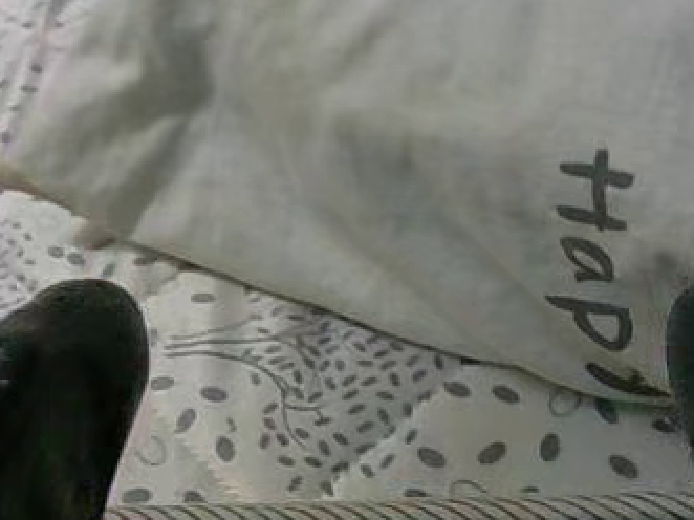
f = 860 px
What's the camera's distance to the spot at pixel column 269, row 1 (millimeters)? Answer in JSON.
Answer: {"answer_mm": 241}
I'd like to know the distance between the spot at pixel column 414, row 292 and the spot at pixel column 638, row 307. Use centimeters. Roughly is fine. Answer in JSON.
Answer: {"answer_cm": 8}
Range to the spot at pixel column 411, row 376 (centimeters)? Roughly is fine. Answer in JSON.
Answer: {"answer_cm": 26}
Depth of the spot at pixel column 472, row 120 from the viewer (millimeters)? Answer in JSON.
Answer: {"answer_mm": 203}
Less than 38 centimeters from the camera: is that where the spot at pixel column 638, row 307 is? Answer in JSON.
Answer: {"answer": true}
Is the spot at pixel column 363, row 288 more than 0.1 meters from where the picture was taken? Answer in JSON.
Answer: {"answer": true}
